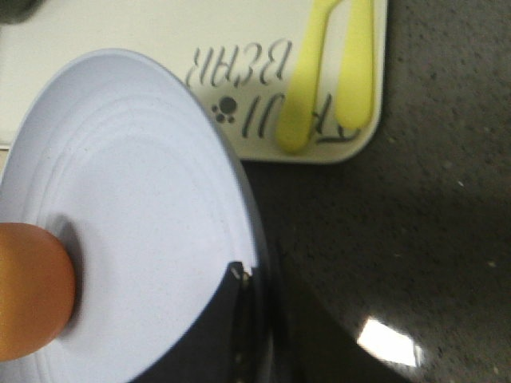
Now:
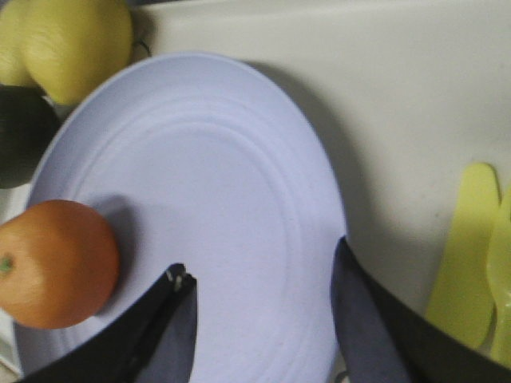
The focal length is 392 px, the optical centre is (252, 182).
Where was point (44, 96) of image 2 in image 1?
out of view
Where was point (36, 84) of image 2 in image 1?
out of view
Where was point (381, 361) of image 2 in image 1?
on the gripper
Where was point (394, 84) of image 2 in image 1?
out of view
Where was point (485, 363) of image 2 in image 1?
on the gripper
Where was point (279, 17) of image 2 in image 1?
out of view
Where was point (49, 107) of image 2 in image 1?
out of view
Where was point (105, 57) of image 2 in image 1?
out of view
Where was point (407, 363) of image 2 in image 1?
on the gripper
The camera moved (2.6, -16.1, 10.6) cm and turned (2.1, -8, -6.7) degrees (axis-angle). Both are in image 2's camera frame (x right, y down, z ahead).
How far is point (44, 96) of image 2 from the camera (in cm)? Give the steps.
Match in image 1: out of view, so can't triangulate
Depth ≈ 29.0 cm
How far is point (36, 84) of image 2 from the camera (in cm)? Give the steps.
Match in image 1: out of view, so can't triangulate
Depth ≈ 28.1 cm
